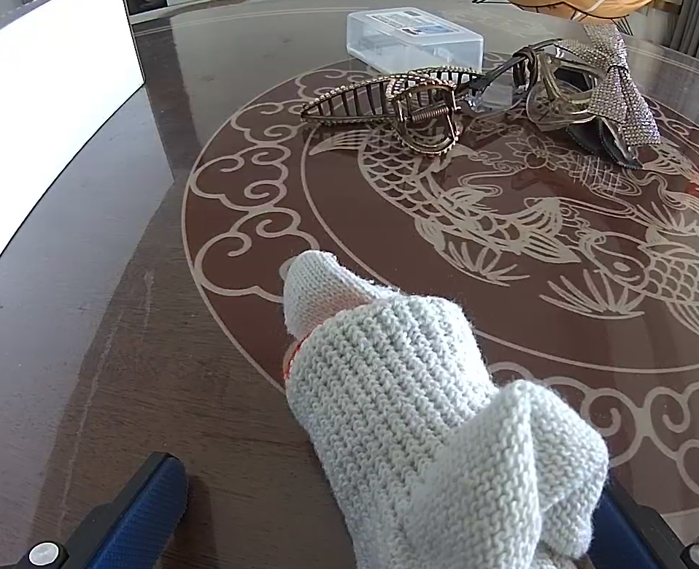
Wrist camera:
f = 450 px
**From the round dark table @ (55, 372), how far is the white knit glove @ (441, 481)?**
143 mm

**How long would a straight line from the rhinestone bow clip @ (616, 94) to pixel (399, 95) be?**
111 mm

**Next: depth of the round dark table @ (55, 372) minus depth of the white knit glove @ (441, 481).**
72 mm

